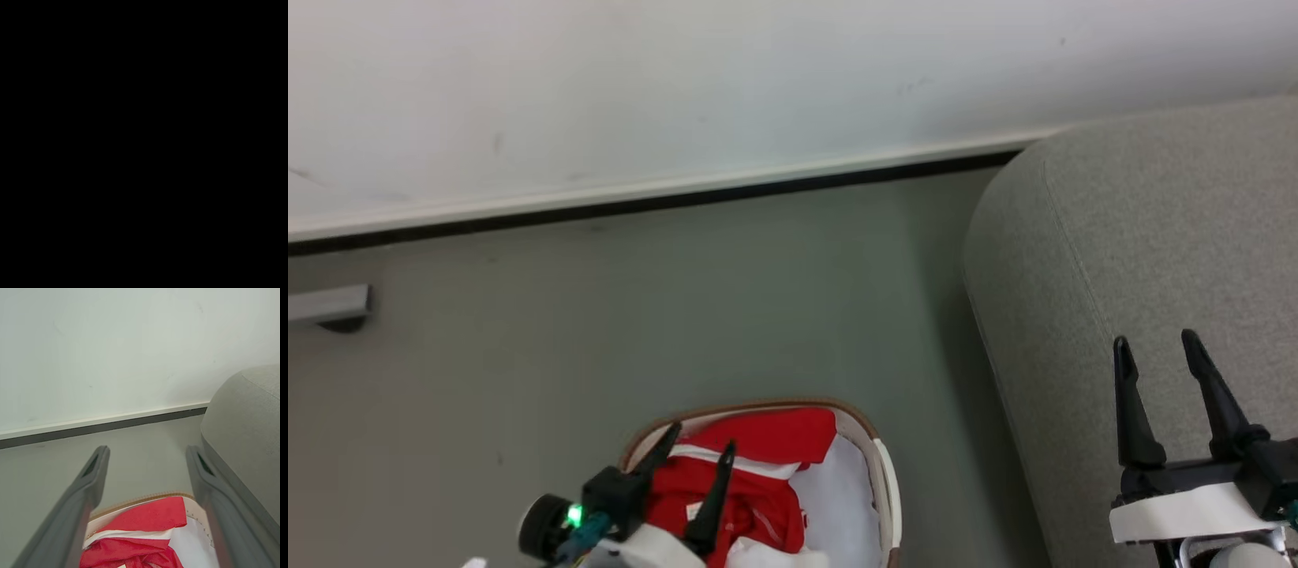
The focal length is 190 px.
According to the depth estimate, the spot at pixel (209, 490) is 74 mm from the camera.
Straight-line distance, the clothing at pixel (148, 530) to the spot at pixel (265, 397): 396 mm.
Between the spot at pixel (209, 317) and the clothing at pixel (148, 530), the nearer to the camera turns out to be the clothing at pixel (148, 530).
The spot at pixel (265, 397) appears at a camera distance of 438 mm.
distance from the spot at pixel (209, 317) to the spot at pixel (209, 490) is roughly 710 mm
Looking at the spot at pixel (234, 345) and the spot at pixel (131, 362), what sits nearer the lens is the spot at pixel (131, 362).
